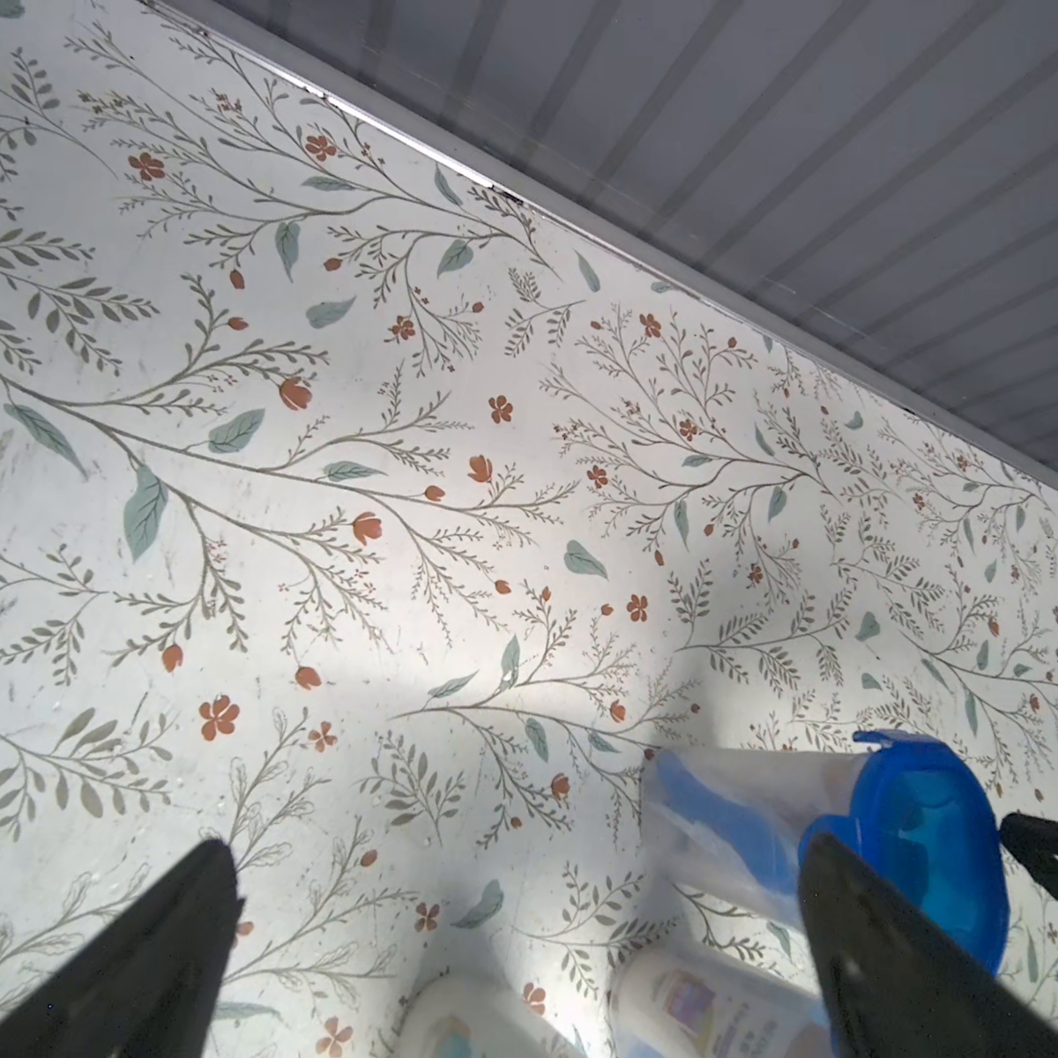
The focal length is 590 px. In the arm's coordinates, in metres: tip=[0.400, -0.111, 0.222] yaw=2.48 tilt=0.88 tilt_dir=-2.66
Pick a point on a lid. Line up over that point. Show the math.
Lid: pixel (920, 828)
Spot straight below the gripper: (312, 779)
Offset right in the image ≈ 0.205 m
Offset up in the image ≈ -0.016 m
Image right, in the arm's axes = (cos(yaw), sin(yaw)) = (cos(2.48), sin(2.48)) = (-0.789, 0.614)
Image up, in the arm's axes = (-sin(yaw), cos(yaw)) = (-0.614, -0.789)
Move = offset right × image right + offset up × image up = 0.205 × (-0.789, 0.614) + (-0.016) × (-0.614, -0.789) = (-0.152, 0.138) m
Goal = tip + move = (0.400, -0.111) + (-0.152, 0.138) = (0.248, 0.027) m
Distance to move = √((-0.152)² + 0.138²) = 0.205 m
Lined up already (within 0.02 m)? 0.205 ≥ 0.02, so no
